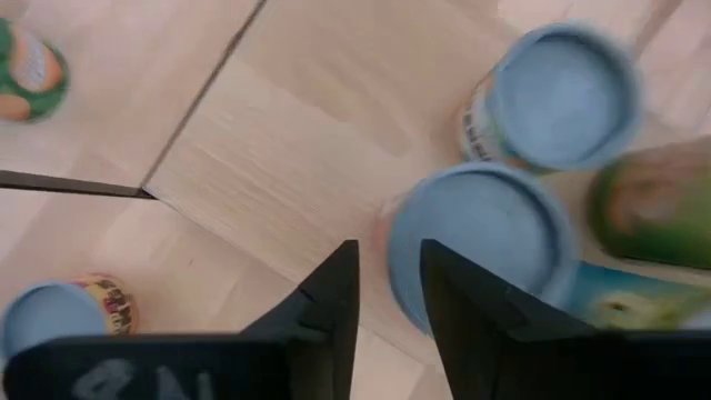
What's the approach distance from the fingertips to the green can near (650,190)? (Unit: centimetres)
6.4
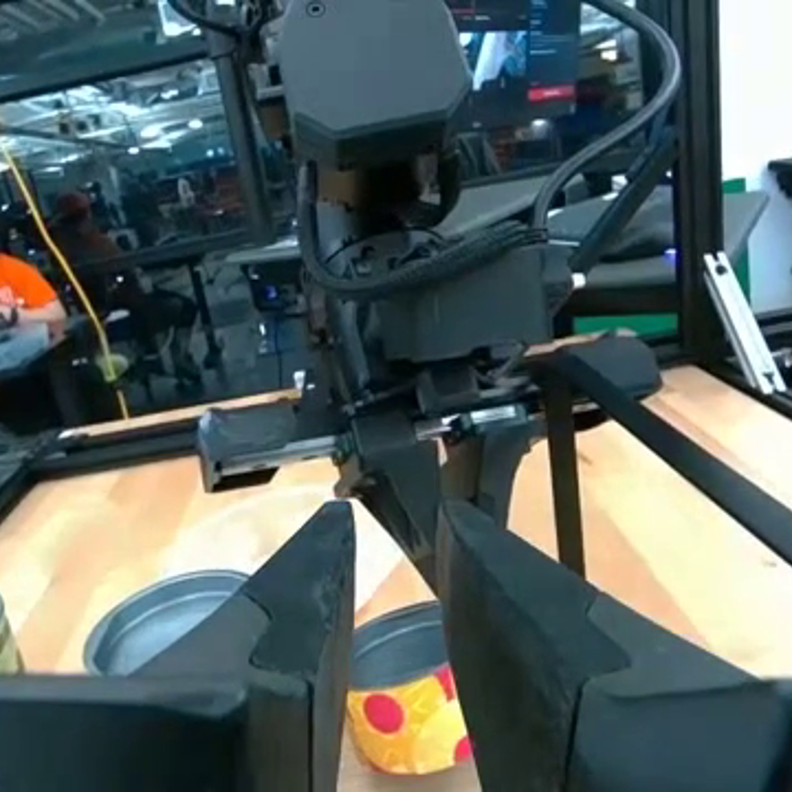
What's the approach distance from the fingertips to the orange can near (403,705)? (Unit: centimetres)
11.6
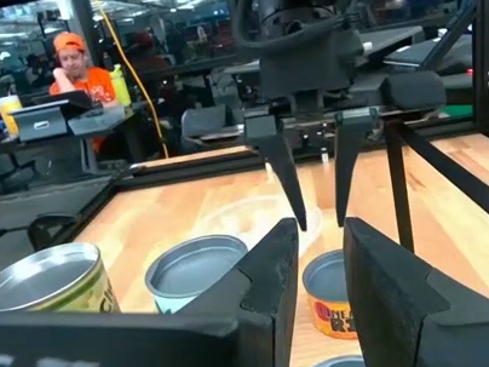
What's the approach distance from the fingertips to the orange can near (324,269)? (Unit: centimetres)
16.1
